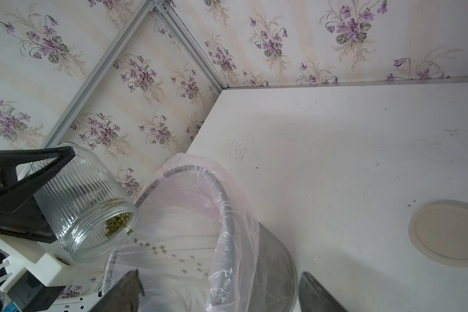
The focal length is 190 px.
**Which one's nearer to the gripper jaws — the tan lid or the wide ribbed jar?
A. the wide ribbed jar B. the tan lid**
A

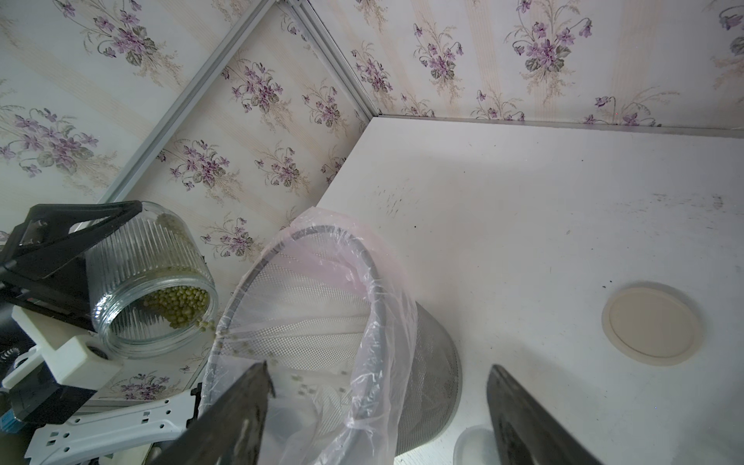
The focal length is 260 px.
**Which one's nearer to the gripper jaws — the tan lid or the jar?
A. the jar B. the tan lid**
A

